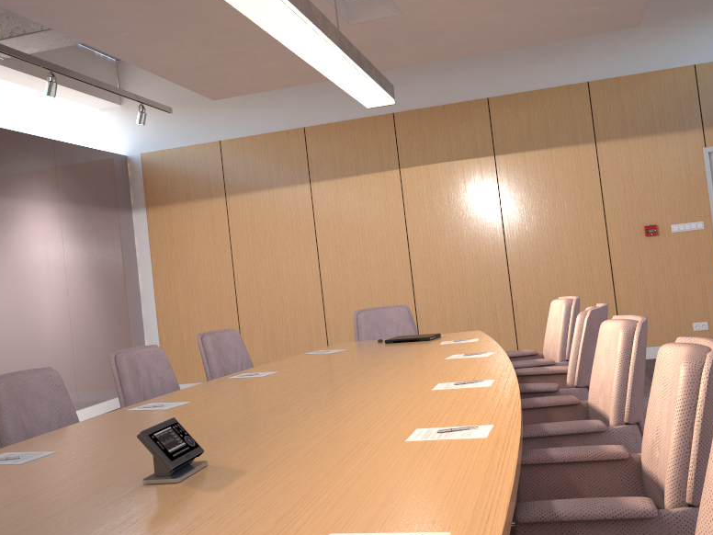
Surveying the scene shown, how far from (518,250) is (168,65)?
4401 mm

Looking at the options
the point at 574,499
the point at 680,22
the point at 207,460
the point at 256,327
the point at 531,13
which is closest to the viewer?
the point at 574,499

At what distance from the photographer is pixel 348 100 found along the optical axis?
9.49m

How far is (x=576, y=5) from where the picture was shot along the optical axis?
6219mm

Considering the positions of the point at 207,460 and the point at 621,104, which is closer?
the point at 207,460

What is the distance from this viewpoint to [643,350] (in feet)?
9.84

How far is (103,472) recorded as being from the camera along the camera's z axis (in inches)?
92.6

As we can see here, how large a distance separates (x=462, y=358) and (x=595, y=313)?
2.29ft

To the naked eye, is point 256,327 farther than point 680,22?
Yes

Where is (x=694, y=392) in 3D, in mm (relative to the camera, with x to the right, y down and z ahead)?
(823, 305, 2016)

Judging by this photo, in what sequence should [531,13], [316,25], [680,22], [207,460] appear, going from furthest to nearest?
[680,22] → [531,13] → [316,25] → [207,460]

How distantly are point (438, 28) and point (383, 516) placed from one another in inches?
210

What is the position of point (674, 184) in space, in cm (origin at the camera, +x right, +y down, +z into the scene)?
(337, -88, 866)

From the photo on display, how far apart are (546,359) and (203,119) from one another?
21.1 ft

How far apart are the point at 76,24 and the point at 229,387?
286 centimetres

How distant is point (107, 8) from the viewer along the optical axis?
5.13m

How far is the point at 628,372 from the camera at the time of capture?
9.76ft

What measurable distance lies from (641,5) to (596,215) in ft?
9.46

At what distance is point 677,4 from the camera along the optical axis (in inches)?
339

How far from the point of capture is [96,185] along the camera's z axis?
945 centimetres

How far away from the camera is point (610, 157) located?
880 cm

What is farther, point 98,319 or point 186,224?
point 186,224

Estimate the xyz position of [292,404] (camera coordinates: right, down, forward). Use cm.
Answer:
(-25, 54, 324)
